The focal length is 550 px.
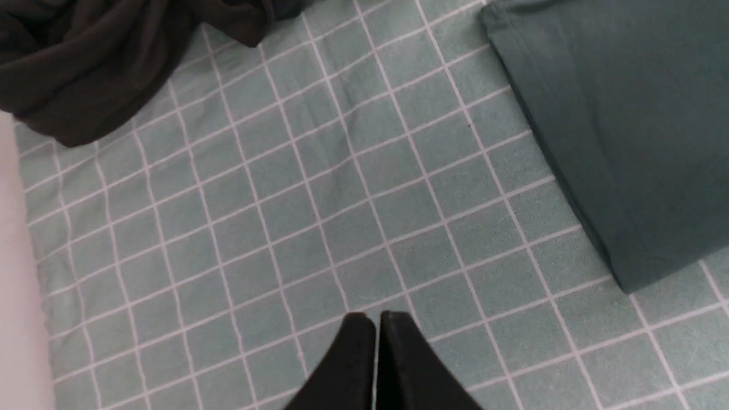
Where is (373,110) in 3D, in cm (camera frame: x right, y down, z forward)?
(0.7, -7.8, 45.0)

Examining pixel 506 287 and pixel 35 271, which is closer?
pixel 506 287

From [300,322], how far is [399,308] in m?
0.081

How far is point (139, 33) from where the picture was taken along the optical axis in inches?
18.57

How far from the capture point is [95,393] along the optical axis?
473mm

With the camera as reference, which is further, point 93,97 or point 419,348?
point 93,97

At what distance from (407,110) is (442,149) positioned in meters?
0.045

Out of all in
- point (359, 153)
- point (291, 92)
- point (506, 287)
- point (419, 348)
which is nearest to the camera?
point (419, 348)

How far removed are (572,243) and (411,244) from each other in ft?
0.373

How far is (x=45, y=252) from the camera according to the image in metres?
0.525

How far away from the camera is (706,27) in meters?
0.382

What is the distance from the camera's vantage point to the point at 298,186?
458 millimetres

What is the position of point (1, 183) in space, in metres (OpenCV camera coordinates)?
(-0.387, -0.023, 0.587)

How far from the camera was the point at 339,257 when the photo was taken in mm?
432

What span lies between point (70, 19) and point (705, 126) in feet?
1.671

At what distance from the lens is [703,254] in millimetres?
356

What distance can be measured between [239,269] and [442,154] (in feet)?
0.630

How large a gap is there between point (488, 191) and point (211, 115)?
260mm

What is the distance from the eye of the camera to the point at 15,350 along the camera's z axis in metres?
0.526

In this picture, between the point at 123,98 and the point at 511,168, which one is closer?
the point at 511,168

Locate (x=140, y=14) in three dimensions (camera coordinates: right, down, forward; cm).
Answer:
(-18.8, -15.9, 46.5)

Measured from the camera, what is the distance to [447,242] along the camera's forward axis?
409 mm

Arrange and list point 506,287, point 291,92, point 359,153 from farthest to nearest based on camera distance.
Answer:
point 291,92 > point 359,153 > point 506,287
